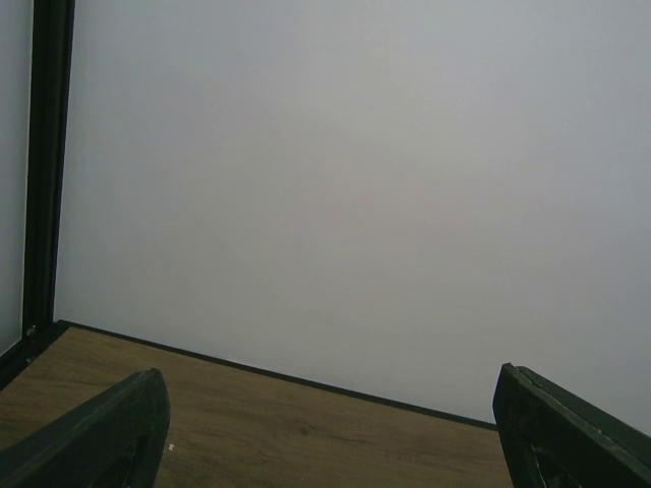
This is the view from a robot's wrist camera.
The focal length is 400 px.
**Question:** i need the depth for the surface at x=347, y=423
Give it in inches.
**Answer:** 23.6 in

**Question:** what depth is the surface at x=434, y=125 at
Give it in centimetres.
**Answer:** 53.9 cm

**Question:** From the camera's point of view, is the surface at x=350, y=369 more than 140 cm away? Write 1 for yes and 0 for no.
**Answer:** 0

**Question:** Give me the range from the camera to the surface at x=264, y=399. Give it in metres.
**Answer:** 0.595 m

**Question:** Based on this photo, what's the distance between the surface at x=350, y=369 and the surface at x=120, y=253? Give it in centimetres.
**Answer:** 41.0 cm

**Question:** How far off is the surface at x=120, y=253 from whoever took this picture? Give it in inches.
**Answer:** 23.3 in

